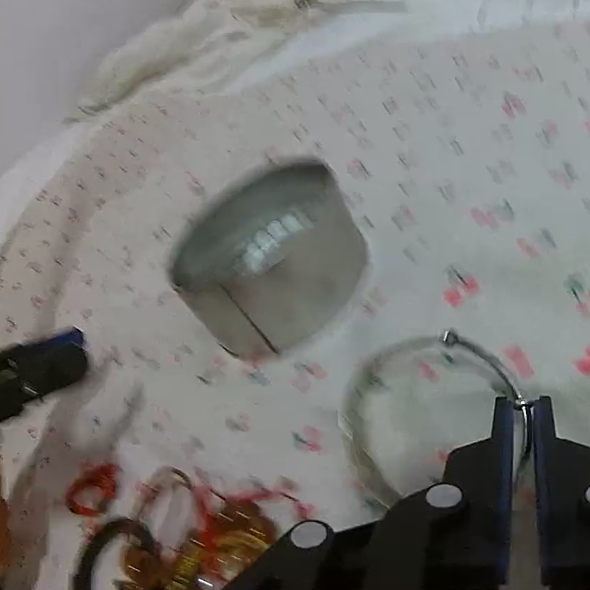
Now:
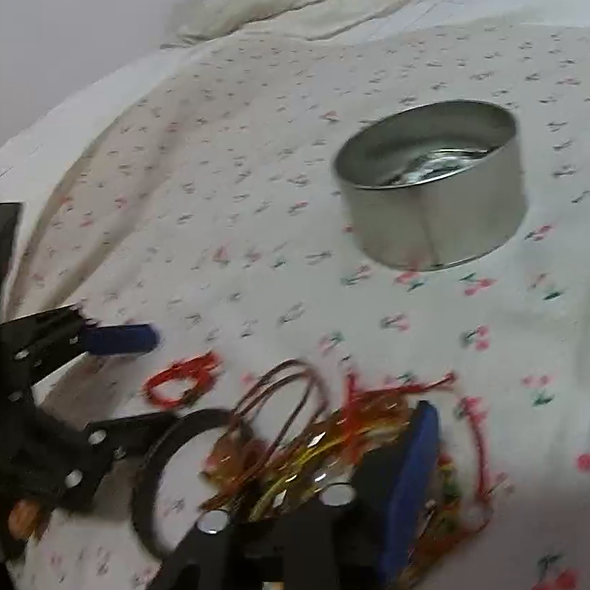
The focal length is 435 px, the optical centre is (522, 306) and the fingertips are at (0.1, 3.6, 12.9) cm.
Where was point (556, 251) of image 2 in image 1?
[385, 325]
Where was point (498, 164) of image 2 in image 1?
[317, 230]
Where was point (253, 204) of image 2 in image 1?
[136, 295]
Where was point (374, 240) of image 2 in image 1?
[220, 331]
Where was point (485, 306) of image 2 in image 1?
[314, 400]
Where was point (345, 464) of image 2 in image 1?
[217, 572]
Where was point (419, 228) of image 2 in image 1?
[245, 319]
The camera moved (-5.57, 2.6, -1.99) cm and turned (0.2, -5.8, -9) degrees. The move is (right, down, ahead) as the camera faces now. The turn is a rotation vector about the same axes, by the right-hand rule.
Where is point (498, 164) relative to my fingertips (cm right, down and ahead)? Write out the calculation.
Same point in image 1: (317, 230)
Lens distortion: too large to triangulate
Depth ~ 19.1 cm
Right of the camera ~ -1.1 cm
Down from the camera ~ -6.5 cm
From the fingertips = (right, down, depth) - fingertips = (-1.1, -6.5, 19.1) - (0.1, 3.6, 12.9) = (-1.2, -10.1, 6.2) cm
Between the fingers? no
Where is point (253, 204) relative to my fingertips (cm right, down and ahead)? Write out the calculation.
Same point in image 1: (136, 295)
Lens distortion: too large to triangulate
Depth ~ 26.6 cm
Right of the camera ~ -19.6 cm
Down from the camera ~ -7.4 cm
From the fingertips = (right, down, depth) - fingertips = (-19.6, -7.4, 26.6) - (0.1, 3.6, 12.9) = (-19.7, -11.0, 13.7) cm
Between the fingers? no
